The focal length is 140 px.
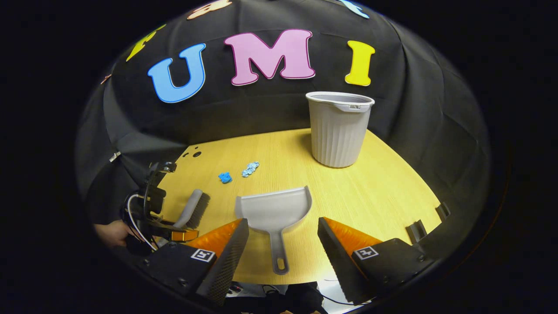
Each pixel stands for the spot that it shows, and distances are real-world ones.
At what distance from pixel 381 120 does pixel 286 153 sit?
0.739 metres

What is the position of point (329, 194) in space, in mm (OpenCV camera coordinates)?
(143, 110, 373)

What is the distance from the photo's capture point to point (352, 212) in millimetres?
306

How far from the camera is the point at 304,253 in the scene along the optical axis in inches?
9.40

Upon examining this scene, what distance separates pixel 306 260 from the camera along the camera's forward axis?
0.222m

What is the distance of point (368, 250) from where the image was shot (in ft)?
0.201

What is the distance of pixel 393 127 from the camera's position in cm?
74.3

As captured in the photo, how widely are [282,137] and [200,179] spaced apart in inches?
18.18

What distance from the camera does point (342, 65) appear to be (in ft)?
1.696

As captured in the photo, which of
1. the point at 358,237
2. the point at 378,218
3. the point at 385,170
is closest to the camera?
the point at 358,237

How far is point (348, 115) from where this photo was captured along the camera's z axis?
0.336 metres

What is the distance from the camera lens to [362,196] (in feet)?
1.118

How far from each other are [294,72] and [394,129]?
2.680 feet

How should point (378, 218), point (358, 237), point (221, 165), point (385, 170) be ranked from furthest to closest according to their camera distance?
point (221, 165), point (385, 170), point (378, 218), point (358, 237)

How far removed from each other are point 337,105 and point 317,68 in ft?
1.368

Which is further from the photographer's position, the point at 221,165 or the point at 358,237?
the point at 221,165

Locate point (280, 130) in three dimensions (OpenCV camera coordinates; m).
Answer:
(0.006, -0.191, 0.760)

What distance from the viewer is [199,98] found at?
1.809 ft

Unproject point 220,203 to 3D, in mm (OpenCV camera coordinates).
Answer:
(-185, 151, 391)

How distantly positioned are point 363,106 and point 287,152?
0.365 metres

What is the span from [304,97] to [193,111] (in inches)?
23.21

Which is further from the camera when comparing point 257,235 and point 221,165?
point 221,165

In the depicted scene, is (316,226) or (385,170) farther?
(385,170)
